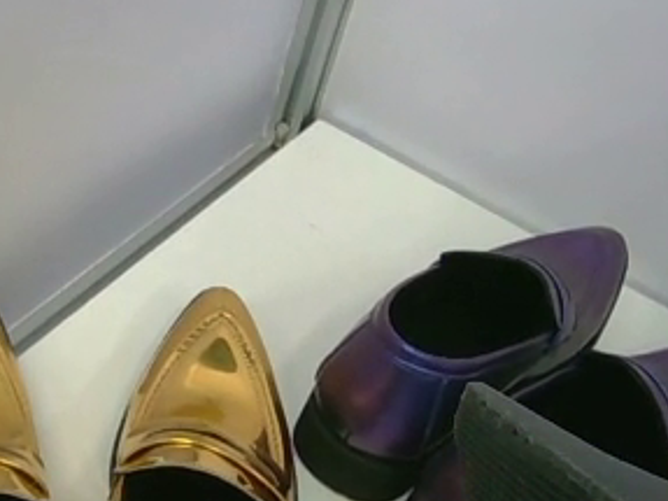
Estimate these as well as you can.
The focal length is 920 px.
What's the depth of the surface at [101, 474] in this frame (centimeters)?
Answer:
roughly 45.9 cm
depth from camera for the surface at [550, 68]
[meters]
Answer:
roughly 0.696 m
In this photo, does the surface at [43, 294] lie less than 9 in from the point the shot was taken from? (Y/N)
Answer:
N
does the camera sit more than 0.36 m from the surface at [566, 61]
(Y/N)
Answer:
Y
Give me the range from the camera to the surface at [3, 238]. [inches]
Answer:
roughly 19.8 in
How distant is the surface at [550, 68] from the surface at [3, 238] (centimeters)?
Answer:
roughly 41.2 cm
